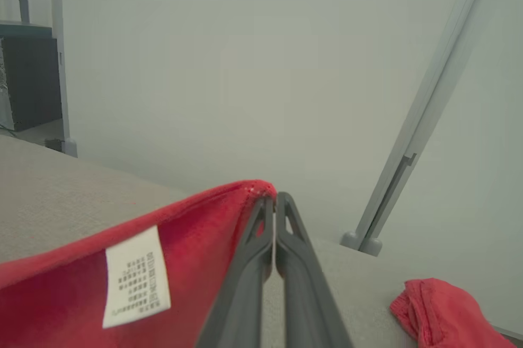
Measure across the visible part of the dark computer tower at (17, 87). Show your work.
Actual size ≈ 46.0 cm
Edge pixels: (14, 36), (20, 130)
Size in the image = √((20 − 14)² + (130 − 36)²) = 94 px
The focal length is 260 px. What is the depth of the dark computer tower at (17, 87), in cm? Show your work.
Depth = focal length × actual size / size in the image = 260 × 46.0 / 94 = 127.2 cm
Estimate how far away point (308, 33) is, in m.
0.585
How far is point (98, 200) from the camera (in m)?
0.388
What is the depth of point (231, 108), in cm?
68.9
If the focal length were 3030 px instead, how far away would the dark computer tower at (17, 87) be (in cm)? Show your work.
Depth = focal length × actual size / size in the image = 3030 × 46.0 / 94 = 1482.8 cm
